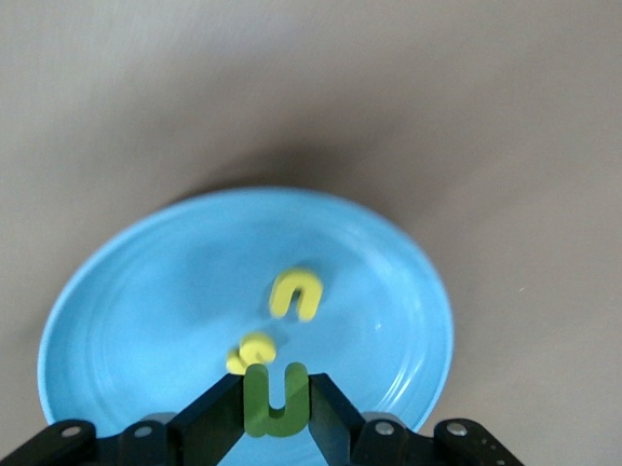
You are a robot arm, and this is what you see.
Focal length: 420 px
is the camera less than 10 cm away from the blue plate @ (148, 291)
no
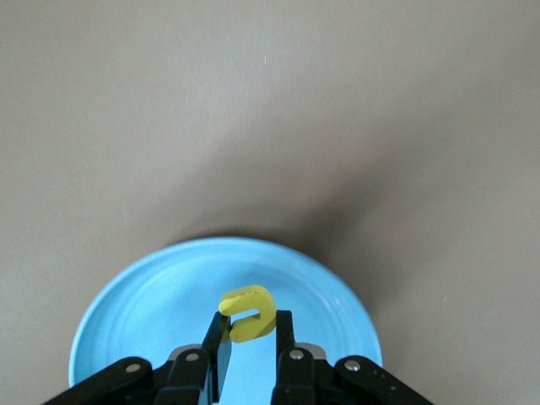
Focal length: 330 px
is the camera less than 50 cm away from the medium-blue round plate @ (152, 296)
yes
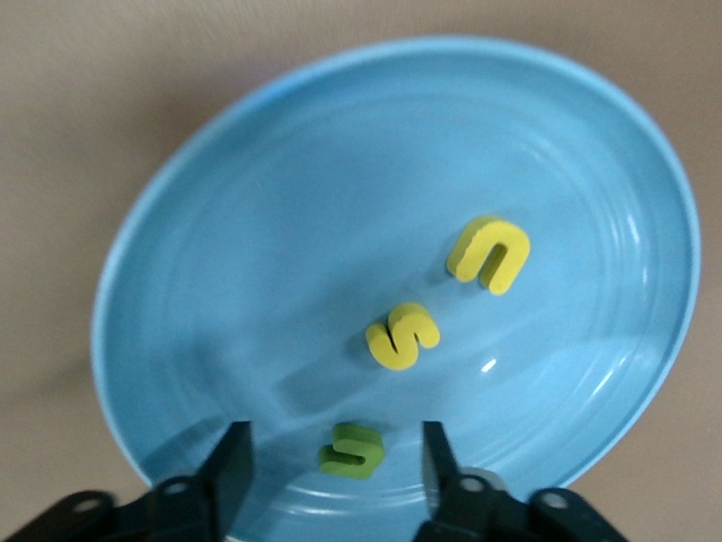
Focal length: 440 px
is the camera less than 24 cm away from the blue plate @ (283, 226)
yes
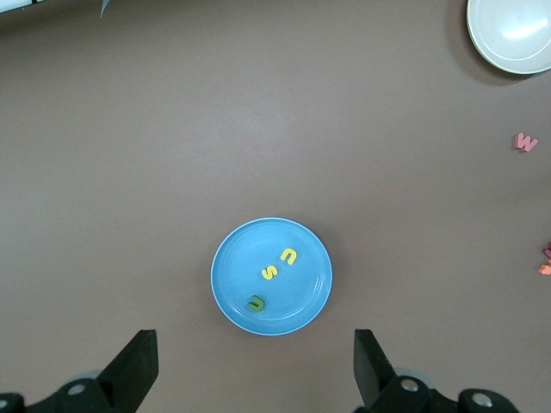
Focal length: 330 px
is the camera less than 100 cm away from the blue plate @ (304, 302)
yes
